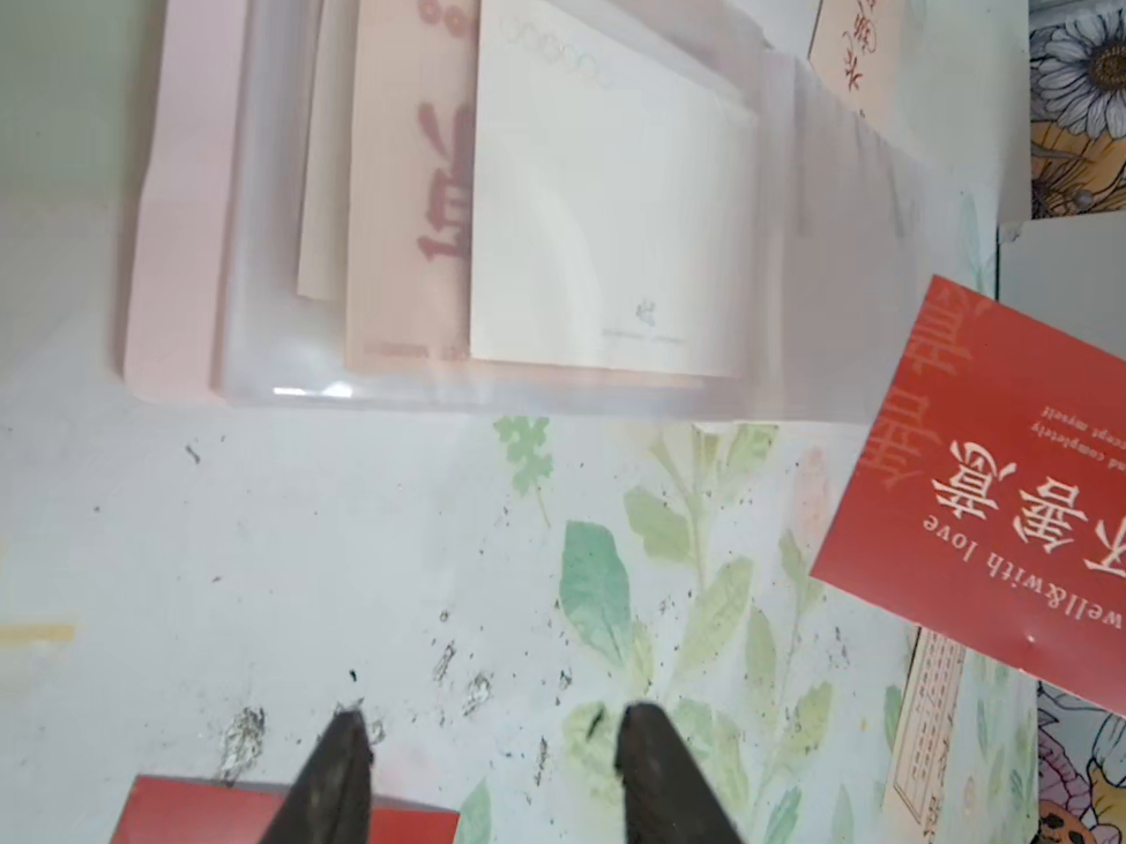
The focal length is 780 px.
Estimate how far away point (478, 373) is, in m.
0.191
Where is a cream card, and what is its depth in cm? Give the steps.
Position in the image: (611, 269)
Endpoints: (608, 367), (619, 41)
Size in pixels = sqrt((619 - 608)^2 + (367 - 41)^2) = 326 px
Physical size: about 9.2 cm
Distance from the camera = focal length * physical size / size in pixels = 780 * 9.2 / 326 = 22.0 cm
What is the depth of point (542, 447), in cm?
23.3
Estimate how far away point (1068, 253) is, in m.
0.576
